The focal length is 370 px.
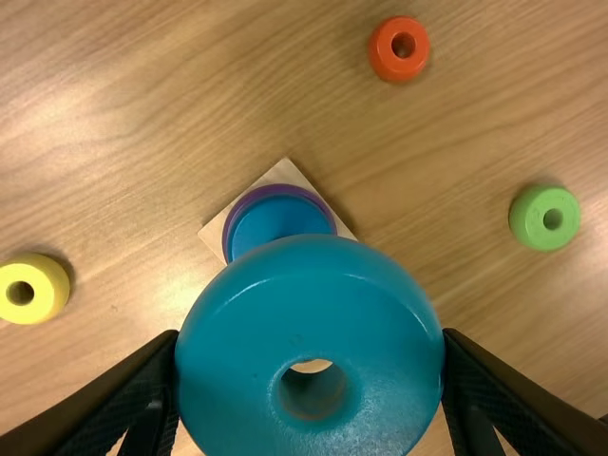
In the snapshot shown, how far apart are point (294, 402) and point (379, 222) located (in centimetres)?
22.0

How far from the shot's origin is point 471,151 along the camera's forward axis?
0.964 feet

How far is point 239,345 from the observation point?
7.5cm

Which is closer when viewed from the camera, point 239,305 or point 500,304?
point 239,305

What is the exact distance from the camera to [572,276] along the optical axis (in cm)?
32.2

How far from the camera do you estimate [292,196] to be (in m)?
0.230

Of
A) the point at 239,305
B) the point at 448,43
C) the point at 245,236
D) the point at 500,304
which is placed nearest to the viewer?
the point at 239,305

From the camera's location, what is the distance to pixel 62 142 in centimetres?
25.6

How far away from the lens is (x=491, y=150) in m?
0.296

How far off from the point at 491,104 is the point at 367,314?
27.8 centimetres

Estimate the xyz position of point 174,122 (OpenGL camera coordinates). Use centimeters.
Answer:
(-9.4, 7.4, -26.3)

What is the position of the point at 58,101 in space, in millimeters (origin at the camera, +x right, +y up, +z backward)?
(-170, 86, -252)

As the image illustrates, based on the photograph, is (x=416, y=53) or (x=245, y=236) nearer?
(x=245, y=236)

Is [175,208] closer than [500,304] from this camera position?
Yes

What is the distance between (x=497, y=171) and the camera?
0.981 feet

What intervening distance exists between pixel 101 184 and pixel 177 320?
11.4cm

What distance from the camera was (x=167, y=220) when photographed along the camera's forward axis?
0.894ft

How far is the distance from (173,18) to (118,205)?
0.136 m

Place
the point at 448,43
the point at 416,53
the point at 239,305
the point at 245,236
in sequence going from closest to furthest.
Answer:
1. the point at 239,305
2. the point at 245,236
3. the point at 416,53
4. the point at 448,43

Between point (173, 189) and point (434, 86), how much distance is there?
0.211 metres

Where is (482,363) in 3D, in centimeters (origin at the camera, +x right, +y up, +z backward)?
(3.3, -2.6, -6.9)

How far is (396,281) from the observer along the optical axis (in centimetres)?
7.7

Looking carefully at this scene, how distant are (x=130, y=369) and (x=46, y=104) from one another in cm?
25.8
